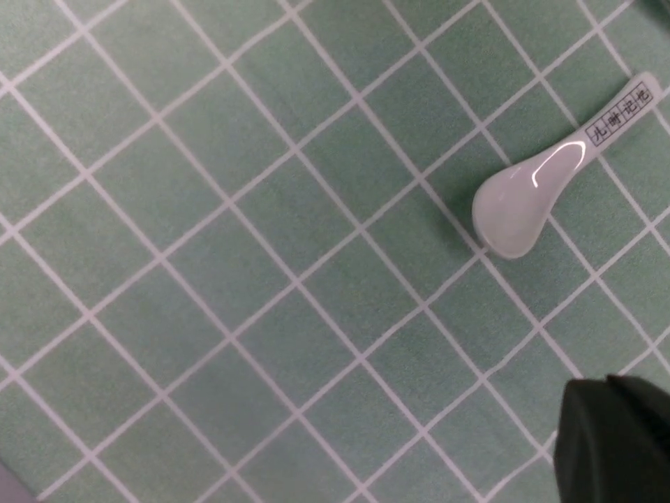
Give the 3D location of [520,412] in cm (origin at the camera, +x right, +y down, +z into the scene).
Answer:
(9.4, 8.1, 31.4)

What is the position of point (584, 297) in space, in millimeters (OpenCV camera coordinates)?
(128, 23, 318)

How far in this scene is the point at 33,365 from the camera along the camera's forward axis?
0.947ft

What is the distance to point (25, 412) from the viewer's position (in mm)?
288

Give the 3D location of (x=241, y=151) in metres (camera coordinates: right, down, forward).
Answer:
(-0.043, -0.046, 0.297)

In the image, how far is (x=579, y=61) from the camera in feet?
1.037

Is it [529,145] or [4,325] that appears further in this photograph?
[529,145]

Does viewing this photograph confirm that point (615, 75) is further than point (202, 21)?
Yes

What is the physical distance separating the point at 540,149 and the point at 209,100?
16.2 cm

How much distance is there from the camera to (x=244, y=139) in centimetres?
29.8

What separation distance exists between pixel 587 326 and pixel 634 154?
0.092m

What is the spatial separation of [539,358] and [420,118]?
0.135 m

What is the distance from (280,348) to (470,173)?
0.126 metres

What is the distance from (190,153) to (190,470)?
0.146 metres

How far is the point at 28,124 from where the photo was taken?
0.942ft

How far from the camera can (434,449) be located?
309 millimetres

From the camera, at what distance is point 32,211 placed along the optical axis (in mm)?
288

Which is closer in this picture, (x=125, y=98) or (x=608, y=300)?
(x=125, y=98)

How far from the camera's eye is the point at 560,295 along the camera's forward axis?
316mm

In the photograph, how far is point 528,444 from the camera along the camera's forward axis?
0.315m

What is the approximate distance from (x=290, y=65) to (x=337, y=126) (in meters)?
0.035
